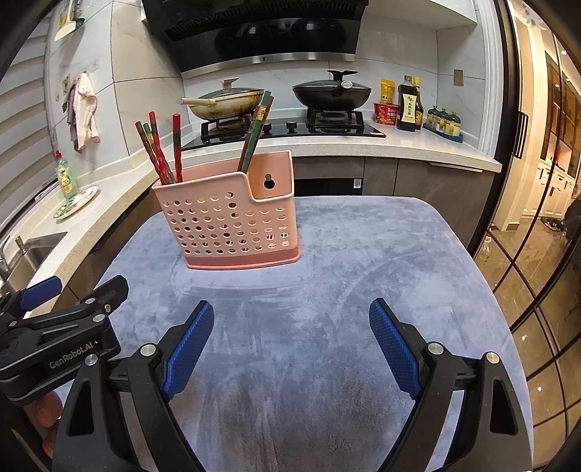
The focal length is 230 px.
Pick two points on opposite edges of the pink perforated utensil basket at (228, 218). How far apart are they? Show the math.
True size ≈ 15.7 cm
Opposite edges: (220, 160), (233, 269)
Apparent size = √((233 − 220)² + (269 − 160)²) = 110 px
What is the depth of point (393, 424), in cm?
14.2
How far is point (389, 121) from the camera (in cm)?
89.4
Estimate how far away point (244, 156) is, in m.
0.259
